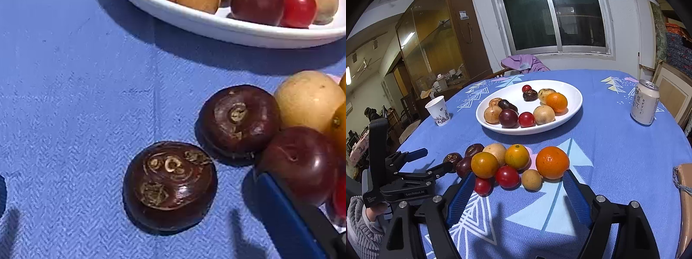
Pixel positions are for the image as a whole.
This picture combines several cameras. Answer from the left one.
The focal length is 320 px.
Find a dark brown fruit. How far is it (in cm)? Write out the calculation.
Pixel: (169, 186)
Edge pixels: (123, 180), (214, 195)
Apparent span = √((214 − 123)² + (195 − 180)²) = 92 px
True span ≈ 3.9 cm
Depth = focal length × true span / apparent span = 320 × 3.9 / 92 = 13.6 cm
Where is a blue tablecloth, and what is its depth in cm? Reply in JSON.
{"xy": [31, 109], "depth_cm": 18.2}
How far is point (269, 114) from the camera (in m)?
0.147
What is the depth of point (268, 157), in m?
0.125
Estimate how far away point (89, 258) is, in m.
0.121
